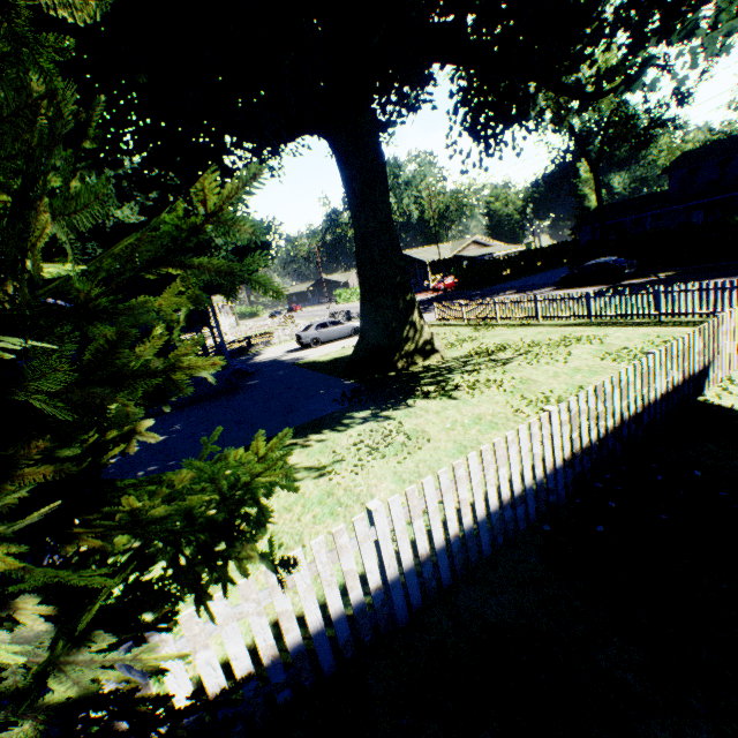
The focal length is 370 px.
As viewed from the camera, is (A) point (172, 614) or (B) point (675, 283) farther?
(B) point (675, 283)

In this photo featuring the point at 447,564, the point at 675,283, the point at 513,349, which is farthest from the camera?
the point at 675,283

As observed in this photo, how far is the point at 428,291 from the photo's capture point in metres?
55.9

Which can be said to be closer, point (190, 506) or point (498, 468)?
point (190, 506)

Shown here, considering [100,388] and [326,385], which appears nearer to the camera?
[100,388]

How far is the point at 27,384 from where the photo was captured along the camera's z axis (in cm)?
182

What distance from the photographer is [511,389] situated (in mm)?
10188

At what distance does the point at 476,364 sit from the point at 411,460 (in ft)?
21.9

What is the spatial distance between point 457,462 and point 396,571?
1.32m

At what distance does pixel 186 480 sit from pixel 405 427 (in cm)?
640

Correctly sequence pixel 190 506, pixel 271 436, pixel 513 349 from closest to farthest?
1. pixel 190 506
2. pixel 271 436
3. pixel 513 349

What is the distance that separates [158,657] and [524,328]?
17.9 metres

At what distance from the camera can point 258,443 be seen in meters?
3.26

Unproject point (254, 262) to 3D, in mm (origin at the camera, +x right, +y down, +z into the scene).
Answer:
(-796, -740, 2561)

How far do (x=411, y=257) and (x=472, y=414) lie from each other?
51315 mm

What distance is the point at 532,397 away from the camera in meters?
9.35

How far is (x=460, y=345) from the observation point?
16.5m

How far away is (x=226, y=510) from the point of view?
7.54 ft

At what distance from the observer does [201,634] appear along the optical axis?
295cm

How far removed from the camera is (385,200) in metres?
13.7

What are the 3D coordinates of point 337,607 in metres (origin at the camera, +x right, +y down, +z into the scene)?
(-0.31, 2.31, 3.58)

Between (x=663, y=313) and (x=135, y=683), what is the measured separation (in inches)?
675

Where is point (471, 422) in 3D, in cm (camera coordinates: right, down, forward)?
(239, 126, 866)
